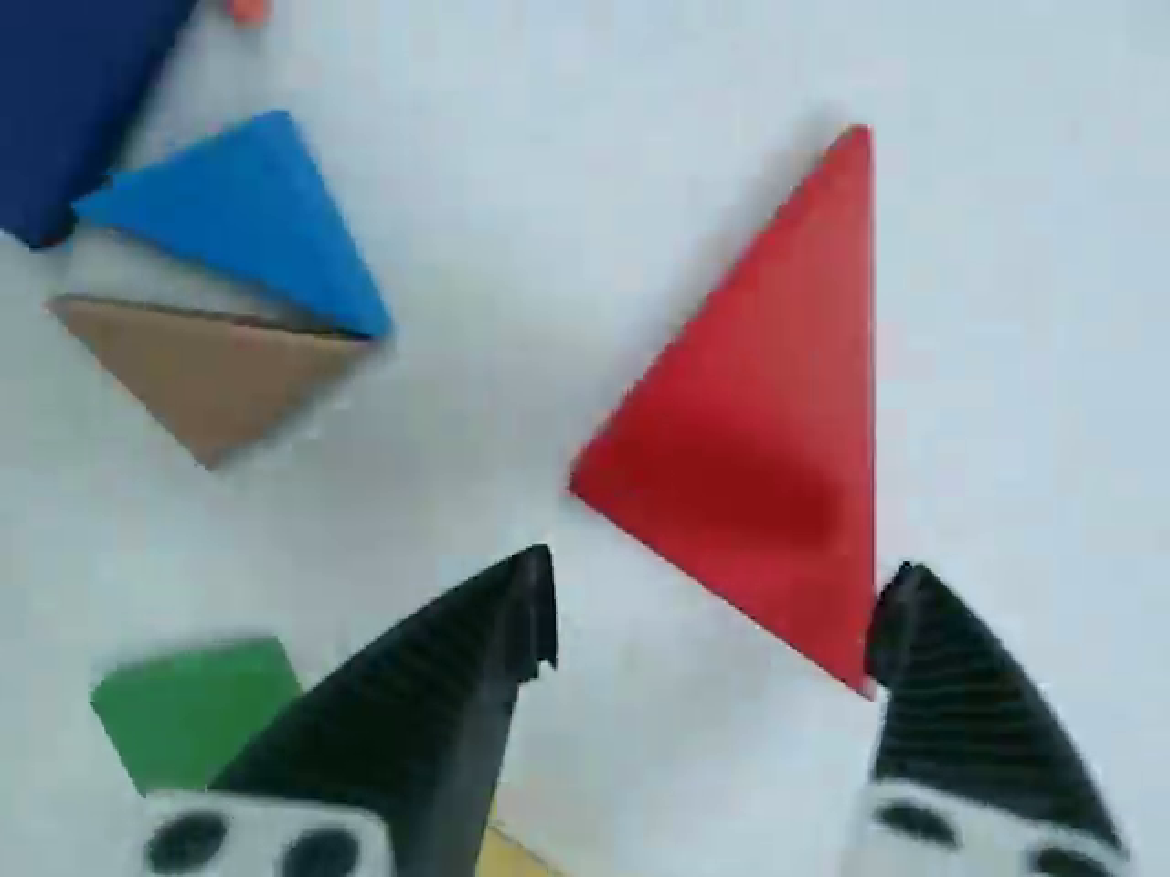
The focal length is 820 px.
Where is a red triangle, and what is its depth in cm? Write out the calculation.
Pixel: (768, 421)
Opposite edges: (612, 411), (872, 410)
Size in the image = √((872 − 612)² + (411 − 410)²) = 260 px
Actual size ≈ 4.3 cm
Depth = focal length × actual size / size in the image = 820 × 4.3 / 260 = 13.6 cm
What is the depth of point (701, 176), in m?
0.123
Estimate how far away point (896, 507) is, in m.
0.144
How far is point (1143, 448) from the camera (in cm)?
13.9
